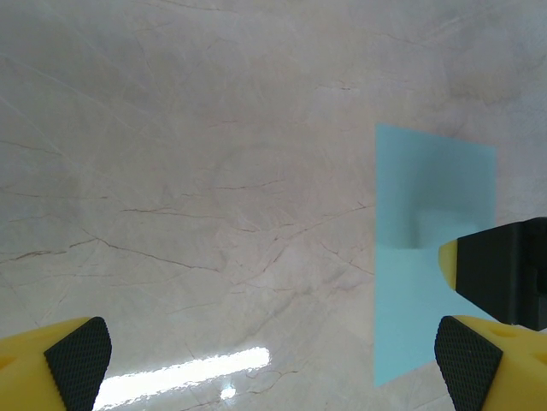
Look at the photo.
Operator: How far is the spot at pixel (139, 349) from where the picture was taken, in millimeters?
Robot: It's 150 millimeters away.
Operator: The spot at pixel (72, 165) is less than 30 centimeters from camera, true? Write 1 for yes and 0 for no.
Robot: 1
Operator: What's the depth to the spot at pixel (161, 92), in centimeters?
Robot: Its depth is about 15.4 centimeters.
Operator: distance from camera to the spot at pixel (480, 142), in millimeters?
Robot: It's roughly 327 millimeters from the lens.
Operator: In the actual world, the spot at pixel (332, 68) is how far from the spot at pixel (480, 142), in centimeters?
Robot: Roughly 20.3 centimeters.
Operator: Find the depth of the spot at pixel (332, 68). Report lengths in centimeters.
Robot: It's 21.5 centimeters away.
